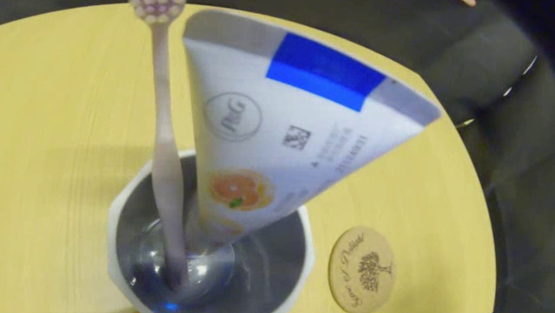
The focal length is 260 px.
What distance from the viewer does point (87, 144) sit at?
0.187 m

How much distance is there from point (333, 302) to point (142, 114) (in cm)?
28.1

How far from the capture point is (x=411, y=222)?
0.317m

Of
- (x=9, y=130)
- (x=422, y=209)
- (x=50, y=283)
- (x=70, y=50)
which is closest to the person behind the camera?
(x=50, y=283)

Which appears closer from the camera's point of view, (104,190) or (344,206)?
(104,190)

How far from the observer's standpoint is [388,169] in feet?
1.131

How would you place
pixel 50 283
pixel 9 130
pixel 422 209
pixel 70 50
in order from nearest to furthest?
pixel 50 283 < pixel 9 130 < pixel 70 50 < pixel 422 209

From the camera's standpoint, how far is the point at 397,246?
28.4cm

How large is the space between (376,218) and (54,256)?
1.078 ft

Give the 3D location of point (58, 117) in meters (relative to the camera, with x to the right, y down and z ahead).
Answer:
(-0.207, -0.059, 0.188)

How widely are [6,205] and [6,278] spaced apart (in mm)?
74

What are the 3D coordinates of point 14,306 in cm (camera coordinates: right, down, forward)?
(-19.3, 12.1, 8.5)

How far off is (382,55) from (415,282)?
0.598 meters

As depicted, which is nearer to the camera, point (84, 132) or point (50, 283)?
point (50, 283)

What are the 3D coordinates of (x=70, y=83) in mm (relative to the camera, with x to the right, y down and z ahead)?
(-216, -110, 214)

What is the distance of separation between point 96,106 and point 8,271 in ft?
0.649

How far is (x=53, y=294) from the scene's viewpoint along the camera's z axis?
0.359ft

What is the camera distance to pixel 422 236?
316mm

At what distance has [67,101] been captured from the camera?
0.201m

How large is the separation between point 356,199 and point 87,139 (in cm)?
28.8

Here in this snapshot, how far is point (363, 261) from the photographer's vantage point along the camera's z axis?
24.8 cm

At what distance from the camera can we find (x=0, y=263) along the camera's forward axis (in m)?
0.096
